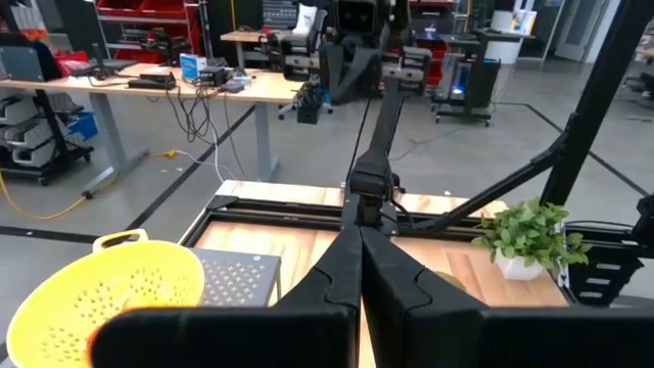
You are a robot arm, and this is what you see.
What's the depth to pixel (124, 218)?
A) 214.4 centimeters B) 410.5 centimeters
A
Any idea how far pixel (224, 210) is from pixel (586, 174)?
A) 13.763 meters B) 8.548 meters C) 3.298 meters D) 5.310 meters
C
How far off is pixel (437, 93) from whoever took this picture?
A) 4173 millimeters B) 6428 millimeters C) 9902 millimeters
A
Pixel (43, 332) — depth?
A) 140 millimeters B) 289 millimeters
B
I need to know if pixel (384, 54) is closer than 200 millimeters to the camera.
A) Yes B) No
B
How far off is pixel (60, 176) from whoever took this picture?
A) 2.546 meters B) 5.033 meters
A
